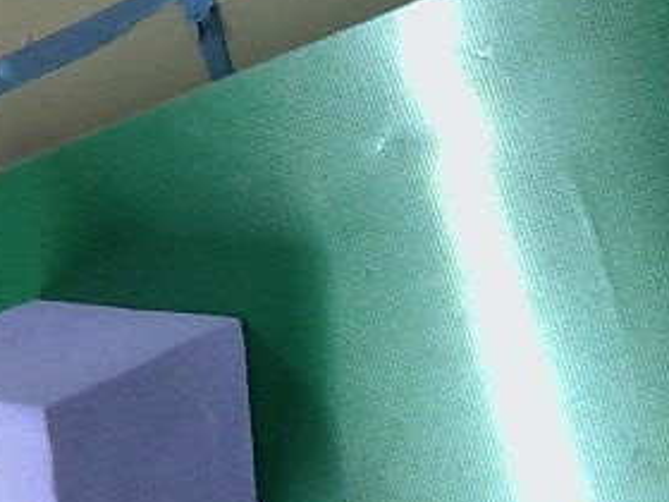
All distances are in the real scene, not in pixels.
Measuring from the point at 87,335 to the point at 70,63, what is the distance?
0.131m

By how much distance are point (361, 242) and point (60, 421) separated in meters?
0.067

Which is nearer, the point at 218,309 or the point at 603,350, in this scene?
the point at 603,350

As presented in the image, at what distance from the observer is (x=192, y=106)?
0.240 meters

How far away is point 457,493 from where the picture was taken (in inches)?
8.86

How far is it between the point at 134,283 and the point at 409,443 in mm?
74

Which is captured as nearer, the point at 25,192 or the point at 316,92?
the point at 316,92

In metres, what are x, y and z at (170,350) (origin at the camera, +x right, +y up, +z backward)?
(-0.032, -0.020, -0.226)

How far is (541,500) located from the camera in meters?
0.215

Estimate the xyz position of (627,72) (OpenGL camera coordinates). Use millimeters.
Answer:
(51, 31, -191)

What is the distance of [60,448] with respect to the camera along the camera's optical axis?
0.660ft

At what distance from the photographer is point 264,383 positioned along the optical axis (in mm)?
245

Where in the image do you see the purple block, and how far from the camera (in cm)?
(41,484), 20.1 cm

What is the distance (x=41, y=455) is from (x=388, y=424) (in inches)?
2.72

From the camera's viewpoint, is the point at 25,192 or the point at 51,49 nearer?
the point at 25,192

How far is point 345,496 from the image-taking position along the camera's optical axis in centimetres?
24.0

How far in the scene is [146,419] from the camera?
0.722 ft

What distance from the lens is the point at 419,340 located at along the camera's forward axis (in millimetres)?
223
